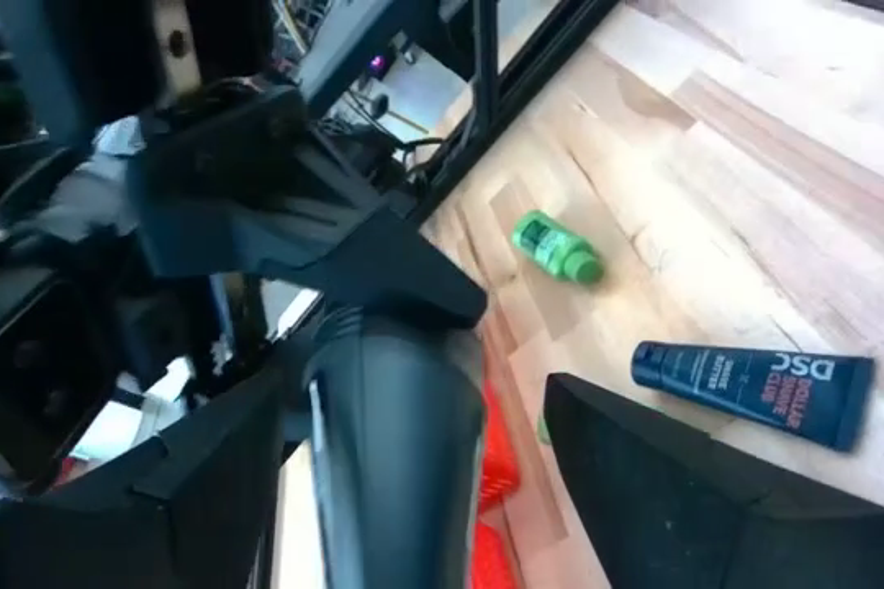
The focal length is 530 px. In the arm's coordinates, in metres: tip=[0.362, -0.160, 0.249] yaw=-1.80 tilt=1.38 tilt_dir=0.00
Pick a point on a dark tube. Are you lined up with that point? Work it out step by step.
Dark tube: pixel (798, 391)
Where the gripper would land if lowered vertically: (416, 392)
Error right in the picture ~ 0.043 m
Error up in the picture ~ 0.100 m
Picture right, in the arm's axes = (cos(yaw), sin(yaw)) = (cos(-1.80), sin(-1.80)) = (-0.227, -0.974)
Picture up, in the arm's axes = (-sin(yaw), cos(yaw)) = (0.974, -0.227)
Move = error right * picture right + error up * picture up = 0.043 * (-0.227, -0.974) + 0.100 * (0.974, -0.227) = (0.088, -0.065) m
Goal = tip + move = (0.362, -0.160) + (0.088, -0.065) = (0.450, -0.225) m
Distance to move = sqrt(0.088**2 + (-0.065)**2) = 0.109 m
Lined up (within 0.02 m)? 0.109 >= 0.02, so no
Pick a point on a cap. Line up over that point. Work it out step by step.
Cap: pixel (649, 354)
Where the gripper would land if lowered vertically: (416, 392)
Error right in the picture ~ -0.002 m
Error up in the picture ~ 0.155 m
Picture right, in the arm's axes = (cos(yaw), sin(yaw)) = (cos(-1.80), sin(-1.80)) = (-0.227, -0.974)
Picture up, in the arm's axes = (-sin(yaw), cos(yaw)) = (0.974, -0.227)
Move = error right * picture right + error up * picture up = -0.002 * (-0.227, -0.974) + 0.155 * (0.974, -0.227) = (0.151, -0.033) m
Goal = tip + move = (0.362, -0.160) + (0.151, -0.033) = (0.513, -0.193) m
Distance to move = sqrt(0.151**2 + (-0.033)**2) = 0.155 m
Lined up to begin with (within 0.02 m)? 0.155 >= 0.02, so no
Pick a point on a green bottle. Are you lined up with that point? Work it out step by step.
Green bottle: pixel (562, 252)
Where the gripper would land if lowered vertically: (416, 392)
Error right in the picture ~ -0.017 m (as if seen from straight overhead; perspective puts the point's pixel right of the landing spot)
Error up in the picture ~ 0.273 m
Picture right, in the arm's axes = (cos(yaw), sin(yaw)) = (cos(-1.80), sin(-1.80)) = (-0.227, -0.974)
Picture up, in the arm's axes = (-sin(yaw), cos(yaw)) = (0.974, -0.227)
Move = error right * picture right + error up * picture up = -0.017 * (-0.227, -0.974) + 0.273 * (0.974, -0.227) = (0.270, -0.045) m
Goal = tip + move = (0.362, -0.160) + (0.270, -0.045) = (0.632, -0.205) m
Distance to move = sqrt(0.270**2 + (-0.045)**2) = 0.274 m
Lined up (within 0.02 m)? 0.274 >= 0.02, so no
